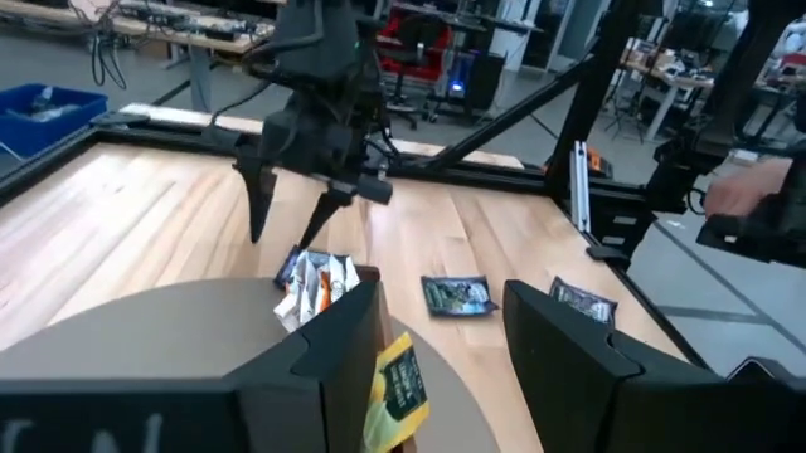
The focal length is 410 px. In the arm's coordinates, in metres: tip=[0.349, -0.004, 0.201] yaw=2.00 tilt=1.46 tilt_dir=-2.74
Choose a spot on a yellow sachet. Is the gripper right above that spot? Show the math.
Yellow sachet: at (398, 409)
Where the gripper would land: below the image
Gap right in the image ~ 0.009 m
Gap up in the image ~ 0.080 m
Image right, in the arm's axes = (cos(yaw), sin(yaw)) = (cos(2.00), sin(2.00)) = (-0.416, 0.909)
Image up, in the arm's axes = (-sin(yaw), cos(yaw)) = (-0.909, -0.416)
Move = gap right * image right + gap up * image up = 0.009 * (-0.416, 0.909) + 0.080 * (-0.909, -0.416) = (-0.076, -0.025) m
New position = tip + move = (0.349, -0.004) + (-0.076, -0.025) = (0.273, -0.029) m
Length of the move = sqrt((-0.076)**2 + (-0.025)**2) = 0.080 m
Lined up (within 0.02 m)? 0.080 >= 0.02, so no
